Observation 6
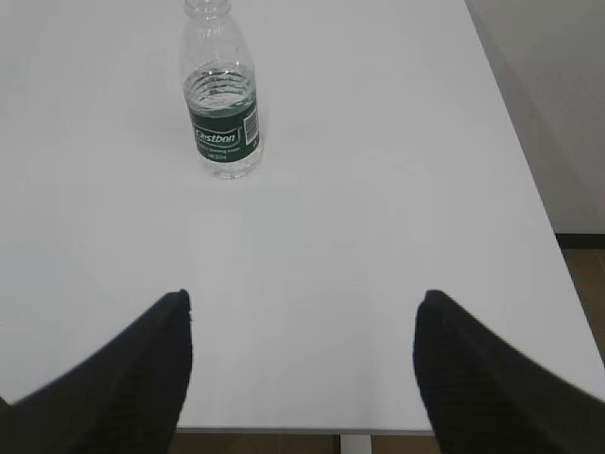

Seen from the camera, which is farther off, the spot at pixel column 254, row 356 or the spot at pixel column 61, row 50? spot at pixel column 61, row 50
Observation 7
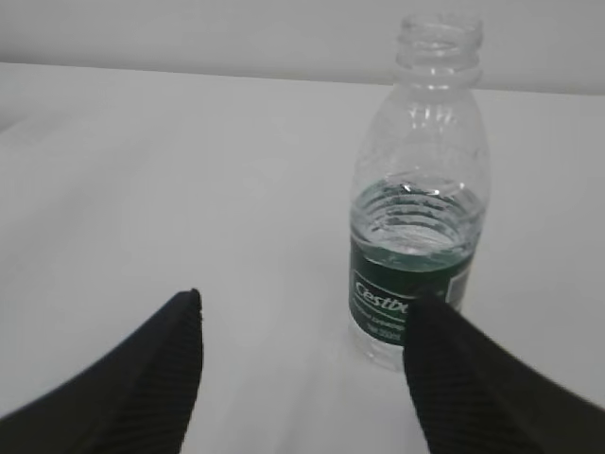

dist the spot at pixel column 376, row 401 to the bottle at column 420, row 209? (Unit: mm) 108
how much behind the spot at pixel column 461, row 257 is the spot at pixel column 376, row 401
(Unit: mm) 36
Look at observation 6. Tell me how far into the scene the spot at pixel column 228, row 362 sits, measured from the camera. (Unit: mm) 335
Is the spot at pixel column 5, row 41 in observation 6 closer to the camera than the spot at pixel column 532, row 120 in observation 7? no
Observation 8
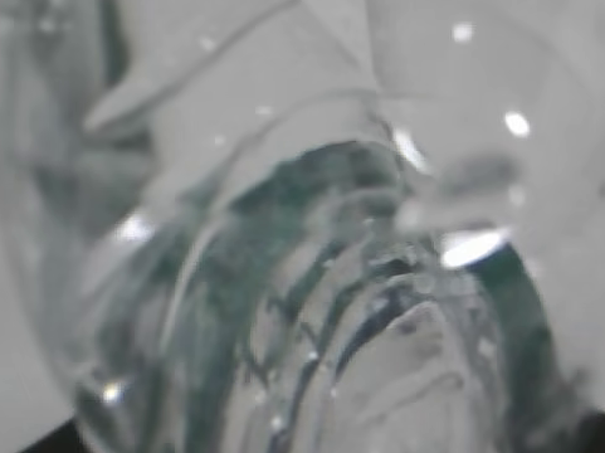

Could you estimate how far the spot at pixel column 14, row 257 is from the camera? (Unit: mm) 248
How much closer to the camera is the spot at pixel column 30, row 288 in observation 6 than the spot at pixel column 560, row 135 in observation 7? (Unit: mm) 59
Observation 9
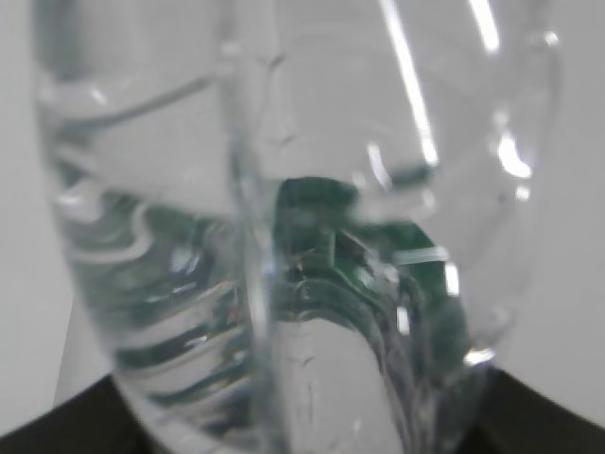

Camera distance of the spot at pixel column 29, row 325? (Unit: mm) 423
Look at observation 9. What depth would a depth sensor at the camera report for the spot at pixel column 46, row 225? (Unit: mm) 456
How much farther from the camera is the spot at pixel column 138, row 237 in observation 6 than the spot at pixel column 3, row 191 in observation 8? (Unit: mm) 149
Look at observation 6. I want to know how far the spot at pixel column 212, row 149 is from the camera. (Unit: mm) 404
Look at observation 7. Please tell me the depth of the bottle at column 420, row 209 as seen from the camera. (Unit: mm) 189
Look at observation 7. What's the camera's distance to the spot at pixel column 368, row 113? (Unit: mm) 488
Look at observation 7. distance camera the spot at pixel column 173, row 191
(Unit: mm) 399
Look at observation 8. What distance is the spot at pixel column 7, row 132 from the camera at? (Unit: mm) 252
